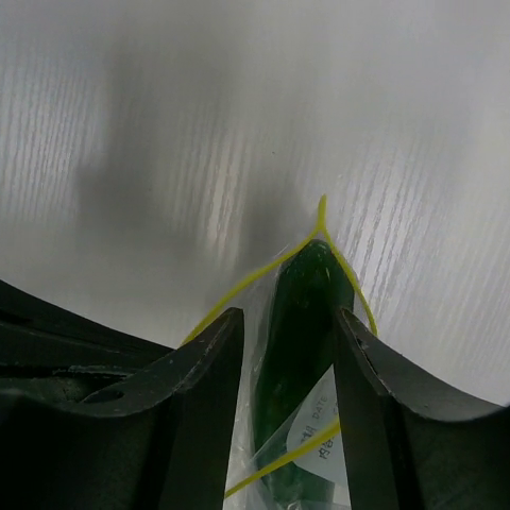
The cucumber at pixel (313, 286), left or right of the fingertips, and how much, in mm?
right: 10
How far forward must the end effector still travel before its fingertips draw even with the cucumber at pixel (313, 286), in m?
0.010
